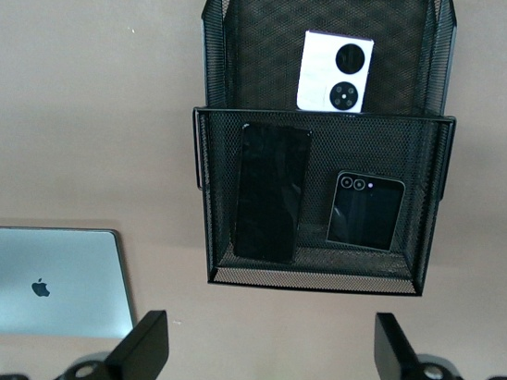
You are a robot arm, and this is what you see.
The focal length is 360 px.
how far is the dark grey flip phone @ (365, 211) off the gripper centerline, left or right? (Unit: millimeters)
right: 85 mm
How would you describe where the lavender-white phone @ (335, 71) is, relative to the fingers, on all three gripper axes? (Unit: millimeters)
right: 54 mm; up: 164 mm; forward: 250 mm
lateral/vertical alignment correction for the long black slab phone @ (270, 191)
(Unit: millimeters)
left: 17 mm; up: 34 mm
How far does the arm still need to advance before the fingertips are even with the dark grey flip phone @ (365, 211)? (Unit: millimeters)
222 mm
Compute the distance along the gripper's forward axis from the finger tips to the long black slab phone @ (270, 191). (Unit: millimeters)
225 mm
tell me up or down in the wrist image to point at the dark grey flip phone @ (365, 211)
up
